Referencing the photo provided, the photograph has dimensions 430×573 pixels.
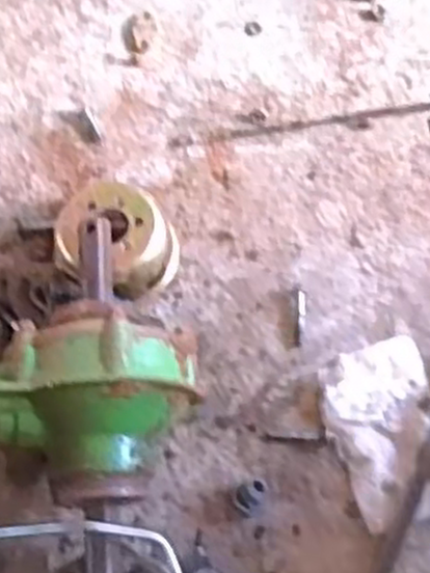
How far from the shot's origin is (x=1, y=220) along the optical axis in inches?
28.81

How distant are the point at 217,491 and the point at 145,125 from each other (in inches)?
13.34

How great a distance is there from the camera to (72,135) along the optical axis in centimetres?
75.9

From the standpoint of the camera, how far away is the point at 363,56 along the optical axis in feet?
2.593

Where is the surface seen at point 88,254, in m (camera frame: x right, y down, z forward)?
(-0.097, -0.024, 0.634)

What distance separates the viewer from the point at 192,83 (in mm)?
783

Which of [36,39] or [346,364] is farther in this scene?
[36,39]

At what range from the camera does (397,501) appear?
635 mm

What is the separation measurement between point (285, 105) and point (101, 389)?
1.179 feet

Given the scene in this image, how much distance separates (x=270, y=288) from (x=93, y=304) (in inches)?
6.83

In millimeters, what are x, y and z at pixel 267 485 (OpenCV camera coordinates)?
(41, 157, 647)

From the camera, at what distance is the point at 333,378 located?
0.667 meters

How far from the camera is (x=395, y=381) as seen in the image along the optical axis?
0.671m

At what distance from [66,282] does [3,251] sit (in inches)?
3.62

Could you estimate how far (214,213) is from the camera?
0.733 meters

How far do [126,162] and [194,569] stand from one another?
0.361 metres

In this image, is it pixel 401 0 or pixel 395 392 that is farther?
pixel 401 0

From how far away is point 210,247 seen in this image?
28.40 inches

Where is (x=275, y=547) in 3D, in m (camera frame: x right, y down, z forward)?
(0.047, 0.201, 0.632)

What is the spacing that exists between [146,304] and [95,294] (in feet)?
0.274
